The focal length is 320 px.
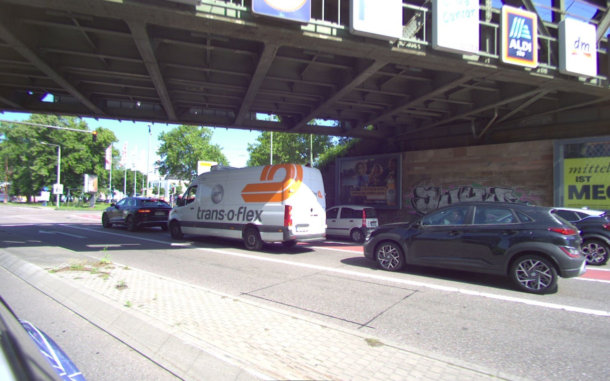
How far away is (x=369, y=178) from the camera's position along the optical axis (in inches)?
680

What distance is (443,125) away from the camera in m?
16.6

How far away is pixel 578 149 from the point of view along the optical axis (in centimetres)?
1200

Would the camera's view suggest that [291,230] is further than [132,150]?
No

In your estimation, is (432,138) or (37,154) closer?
(432,138)

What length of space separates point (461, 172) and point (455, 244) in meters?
9.91

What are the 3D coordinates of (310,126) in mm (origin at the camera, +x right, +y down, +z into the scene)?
(528, -3233, 16764)

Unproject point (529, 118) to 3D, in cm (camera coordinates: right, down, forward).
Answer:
(1027, -308, 1418)

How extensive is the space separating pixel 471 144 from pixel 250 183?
12.1 m

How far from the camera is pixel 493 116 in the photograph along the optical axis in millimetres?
14222

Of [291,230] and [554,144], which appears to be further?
[554,144]

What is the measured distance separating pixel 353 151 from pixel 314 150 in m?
14.9

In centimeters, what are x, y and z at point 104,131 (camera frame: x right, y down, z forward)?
(-4621, -1315, 7460)

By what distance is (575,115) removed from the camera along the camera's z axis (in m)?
13.4

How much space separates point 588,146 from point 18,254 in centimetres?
1816

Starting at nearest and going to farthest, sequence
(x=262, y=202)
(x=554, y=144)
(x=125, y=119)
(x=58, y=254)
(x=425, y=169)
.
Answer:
(x=58, y=254), (x=262, y=202), (x=554, y=144), (x=125, y=119), (x=425, y=169)

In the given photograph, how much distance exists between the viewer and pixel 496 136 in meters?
15.4

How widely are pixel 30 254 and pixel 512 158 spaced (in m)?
16.7

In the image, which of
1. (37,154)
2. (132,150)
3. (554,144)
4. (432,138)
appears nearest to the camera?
(554,144)

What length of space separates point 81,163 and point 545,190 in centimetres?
8380

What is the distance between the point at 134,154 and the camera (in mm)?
62513

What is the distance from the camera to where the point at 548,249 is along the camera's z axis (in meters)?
5.18

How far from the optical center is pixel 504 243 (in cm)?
572
